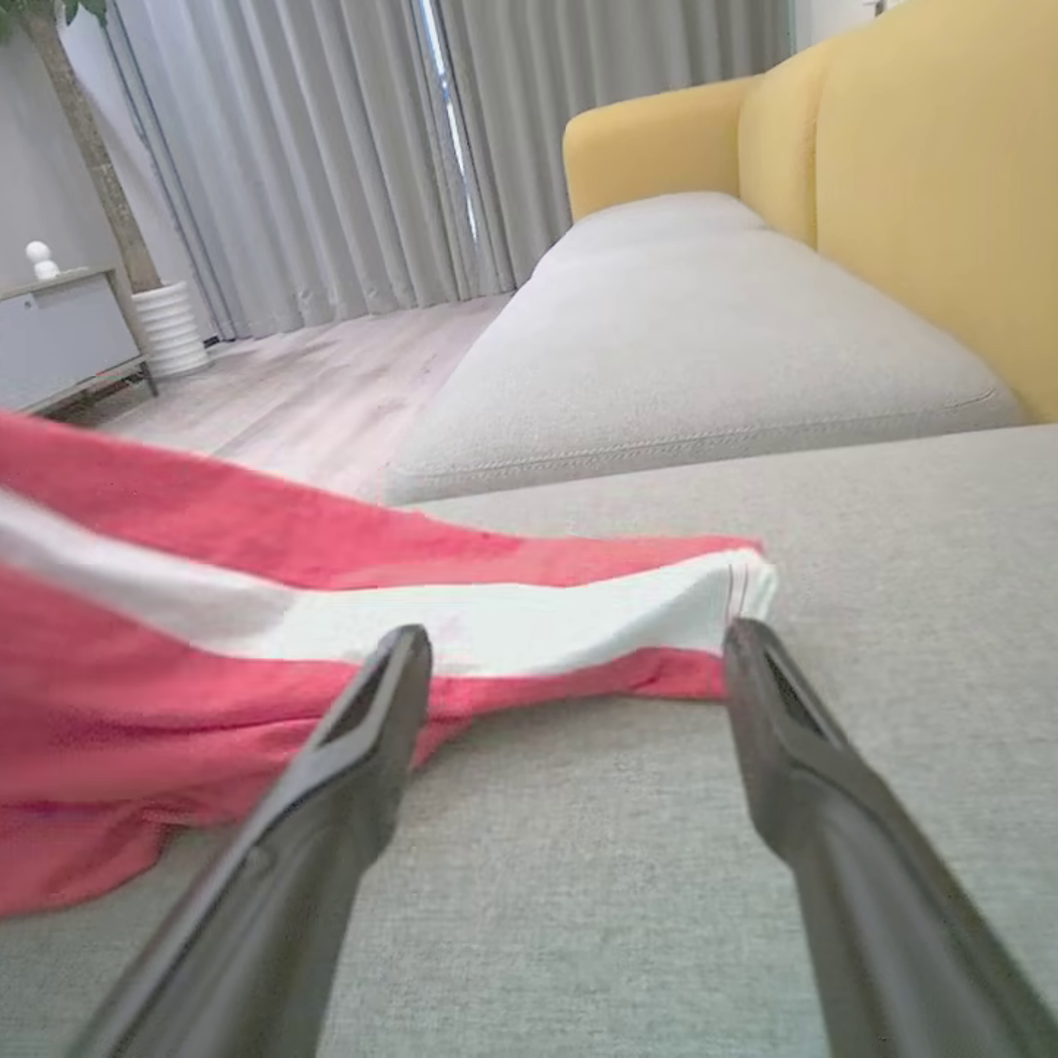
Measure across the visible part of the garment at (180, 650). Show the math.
True size ≈ 13.3 cm
Endpoints: (141, 872), (215, 458)
Size in the image = sqrt((215 - 141)^2 + (872 - 458)^2) = 421 px
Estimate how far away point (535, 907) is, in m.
0.189
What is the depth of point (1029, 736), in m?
0.209
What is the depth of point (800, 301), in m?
0.817
